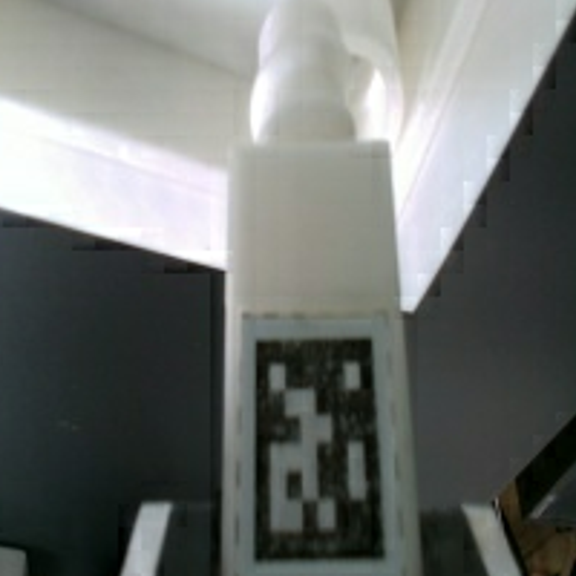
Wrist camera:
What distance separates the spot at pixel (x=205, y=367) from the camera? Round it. Roughly 23 cm.
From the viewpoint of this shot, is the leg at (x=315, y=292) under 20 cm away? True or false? True.
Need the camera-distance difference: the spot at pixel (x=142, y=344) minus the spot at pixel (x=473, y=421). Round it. Roughly -4 cm.
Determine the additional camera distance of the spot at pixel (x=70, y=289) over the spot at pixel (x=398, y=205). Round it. Roughly 6 cm.
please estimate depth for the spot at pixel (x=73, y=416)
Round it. Roughly 26 cm.
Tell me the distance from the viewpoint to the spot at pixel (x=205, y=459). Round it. Roughly 28 cm.
